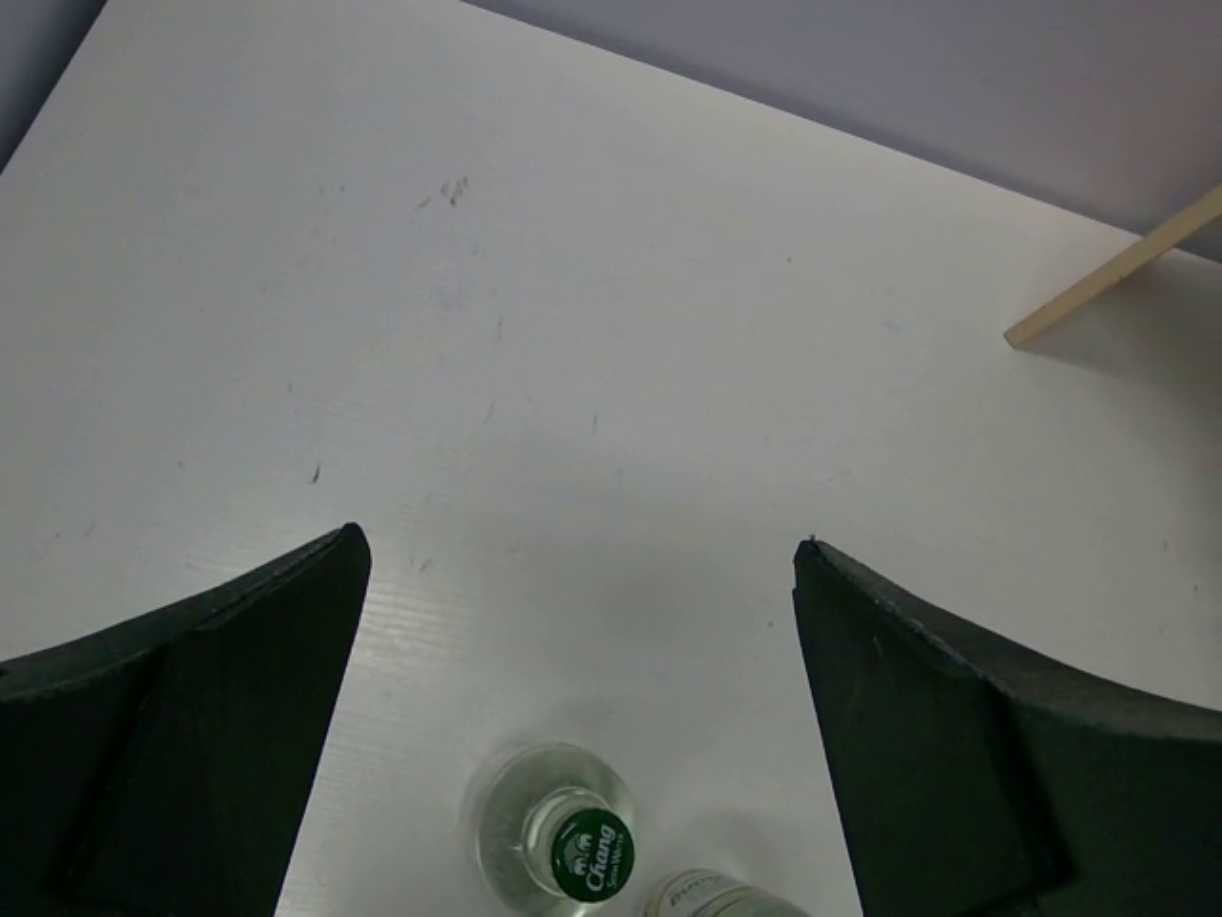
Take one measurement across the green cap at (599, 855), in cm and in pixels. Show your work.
Real size ≈ 2.5 cm
Edge pixels: (552, 855), (632, 855)
Apparent size = 632 - 552 = 80 px
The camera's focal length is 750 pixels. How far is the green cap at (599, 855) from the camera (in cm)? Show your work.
Depth = focal length × real size / apparent size = 750 × 2.5 / 80 = 23.4 cm
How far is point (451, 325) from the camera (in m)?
0.467
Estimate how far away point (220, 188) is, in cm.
46.0
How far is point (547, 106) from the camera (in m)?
0.545
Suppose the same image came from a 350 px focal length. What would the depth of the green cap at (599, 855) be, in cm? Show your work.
Depth = focal length × real size / apparent size = 350 × 2.5 / 80 = 10.9 cm
